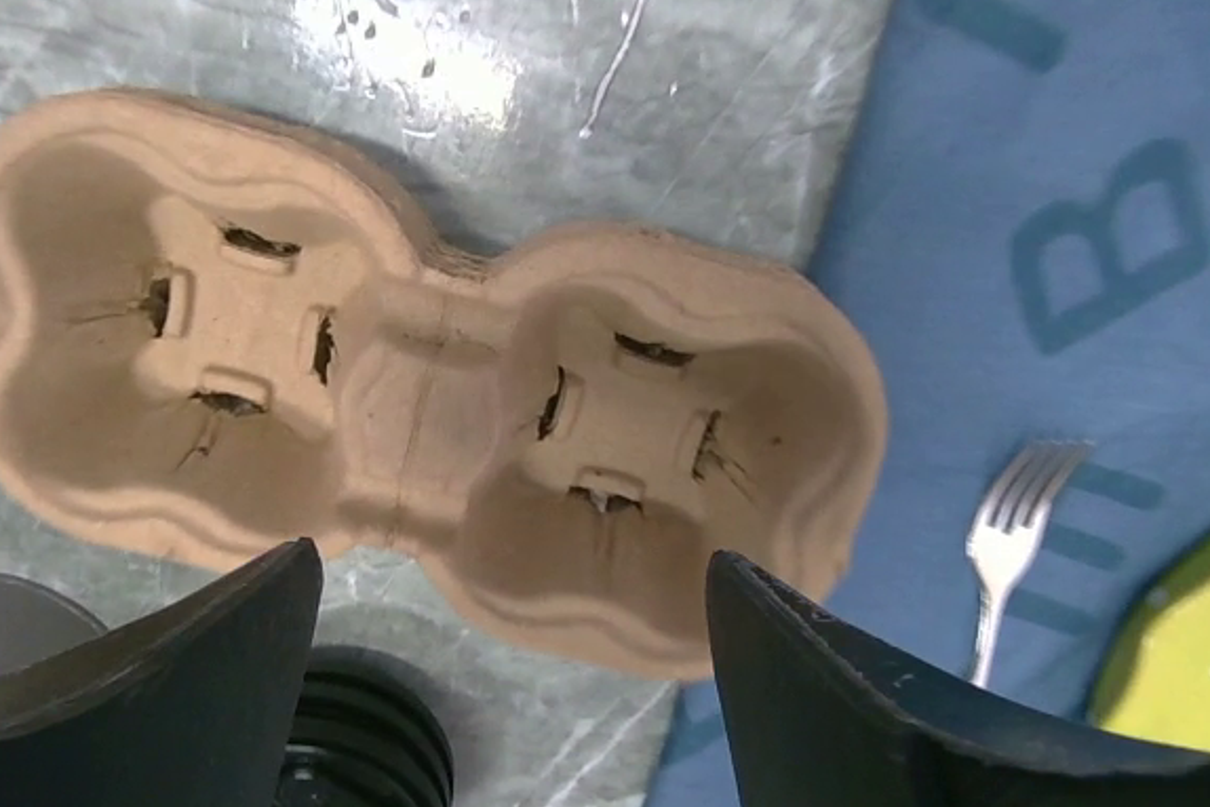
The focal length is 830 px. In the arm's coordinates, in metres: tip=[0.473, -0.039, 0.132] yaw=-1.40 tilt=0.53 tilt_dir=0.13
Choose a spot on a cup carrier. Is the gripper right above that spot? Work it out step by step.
Cup carrier: at (407, 357)
Where the gripper would land: (516, 446)
Offset right in the image ≈ -0.025 m
Offset up in the image ≈ 0.028 m
Image right, in the arm's axes = (cos(yaw), sin(yaw)) = (cos(-1.40), sin(-1.40)) = (0.170, -0.985)
Image up, in the arm's axes = (-sin(yaw), cos(yaw)) = (0.985, 0.170)
Move = offset right × image right + offset up × image up = -0.025 × (0.170, -0.985) + 0.028 × (0.985, 0.170) = (0.023, 0.029) m
Target = tip + move = (0.473, -0.039) + (0.023, 0.029) = (0.496, -0.010) m
Length of the move = √(0.023² + 0.029²) = 0.037 m
Lined up (within 0.02 m)? 0.037 ≥ 0.02, so no
